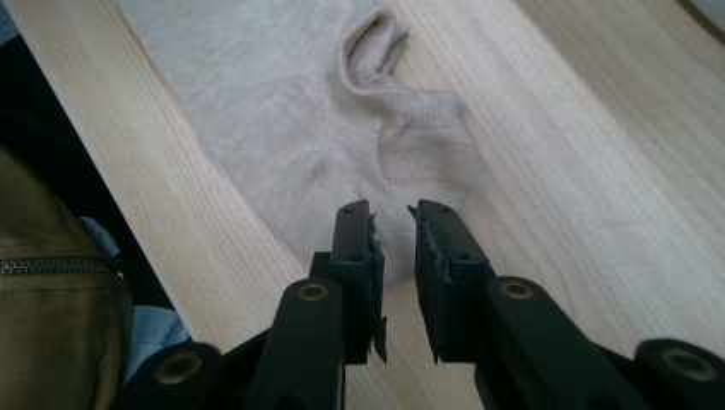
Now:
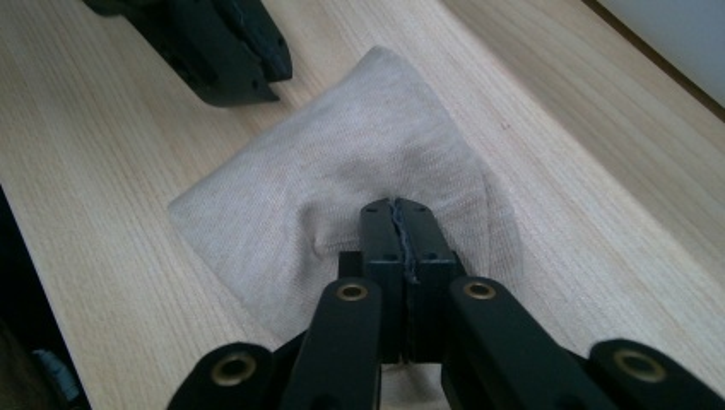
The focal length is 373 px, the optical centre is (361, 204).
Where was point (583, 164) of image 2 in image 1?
[518, 24]
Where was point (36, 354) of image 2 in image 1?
[83, 220]
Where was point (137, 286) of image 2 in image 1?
[149, 134]
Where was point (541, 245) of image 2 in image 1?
[472, 93]
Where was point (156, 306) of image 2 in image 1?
[165, 149]
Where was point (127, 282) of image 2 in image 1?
[141, 132]
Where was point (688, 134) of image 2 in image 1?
out of view
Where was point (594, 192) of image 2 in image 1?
[523, 47]
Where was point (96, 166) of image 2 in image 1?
[107, 42]
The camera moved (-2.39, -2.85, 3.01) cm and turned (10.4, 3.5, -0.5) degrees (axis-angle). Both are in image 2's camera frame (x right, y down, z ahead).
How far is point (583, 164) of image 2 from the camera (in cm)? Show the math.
Match in image 1: (518, 24)
Lens distortion: small
With the camera's turn undone = (518, 24) rotated by (-10.4, -3.5, 0.5) degrees = (484, 106)
Disparity in x = 484 - 583 = -99 px
Pixels from centre = 484 - 361 = 123 px
Depth = (focal length · move right - pixels from centre · move ahead) / disparity = (373 · (-2.39) - 123 · 3.01) / (-99) = (-891.47 - 370.23) / (-99) = -1261.7 / (-99) = 12.7 cm
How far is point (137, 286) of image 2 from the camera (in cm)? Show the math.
Match in image 1: (149, 134)
Lens distortion: small
With the camera's turn undone = (149, 134) rotated by (-10.4, -3.5, 0.5) degrees = (122, 199)
Disparity in y = 199 - 286 = -87 px
Pixels from centre = 199 - 204 = -5 px
Depth = (focal length · move down - pixels from centre · move ahead) / disparity = (373 · (-2.85) - (-5) · 3.01) / (-87) = (-1063.05 - (-15.05)) / (-87) = -1048 / (-87) = 12.0 cm
